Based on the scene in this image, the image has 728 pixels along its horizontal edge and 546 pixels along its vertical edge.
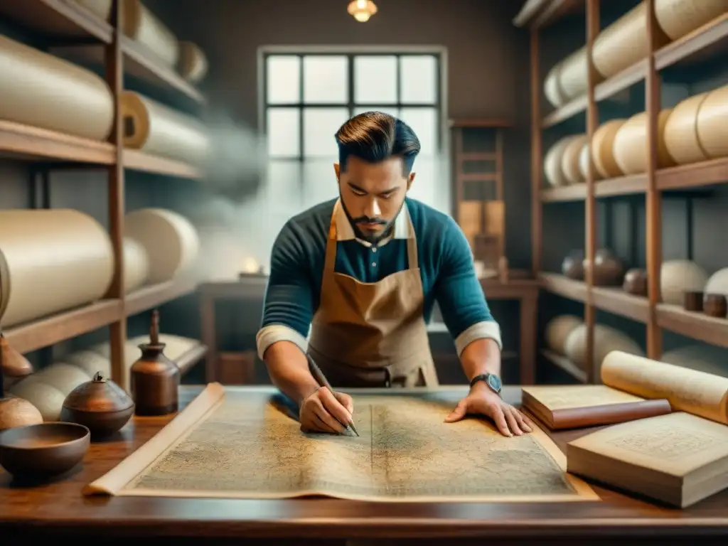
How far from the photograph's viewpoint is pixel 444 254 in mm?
2654

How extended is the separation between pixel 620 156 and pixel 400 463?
2877 millimetres

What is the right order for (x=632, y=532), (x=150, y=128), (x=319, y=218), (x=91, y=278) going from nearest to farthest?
(x=632, y=532)
(x=319, y=218)
(x=91, y=278)
(x=150, y=128)

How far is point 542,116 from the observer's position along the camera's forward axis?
19.8 ft

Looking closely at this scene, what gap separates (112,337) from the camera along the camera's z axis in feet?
12.5

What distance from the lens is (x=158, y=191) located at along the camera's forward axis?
5973 millimetres

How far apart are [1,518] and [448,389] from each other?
1.40 m

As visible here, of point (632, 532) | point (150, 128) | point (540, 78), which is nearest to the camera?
point (632, 532)

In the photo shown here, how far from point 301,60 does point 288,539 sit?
211 inches

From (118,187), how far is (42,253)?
40.6 inches

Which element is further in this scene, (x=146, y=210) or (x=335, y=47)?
(x=335, y=47)

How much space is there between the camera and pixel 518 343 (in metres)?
6.11

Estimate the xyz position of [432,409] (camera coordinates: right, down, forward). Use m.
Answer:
(0.20, 0.39, 2.14)

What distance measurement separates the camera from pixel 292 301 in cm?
250

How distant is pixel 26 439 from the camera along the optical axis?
64.9 inches

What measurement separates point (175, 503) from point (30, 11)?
2.63 metres

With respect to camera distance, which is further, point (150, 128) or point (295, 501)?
point (150, 128)

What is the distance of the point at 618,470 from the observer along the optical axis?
1523mm

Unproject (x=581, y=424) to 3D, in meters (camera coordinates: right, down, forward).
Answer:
(0.57, 0.40, 1.97)

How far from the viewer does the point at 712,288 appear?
3.17 meters

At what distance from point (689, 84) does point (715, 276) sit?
5.14ft

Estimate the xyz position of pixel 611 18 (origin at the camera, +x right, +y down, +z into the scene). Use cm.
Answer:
(180, -185, 544)

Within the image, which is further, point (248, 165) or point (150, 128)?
point (248, 165)
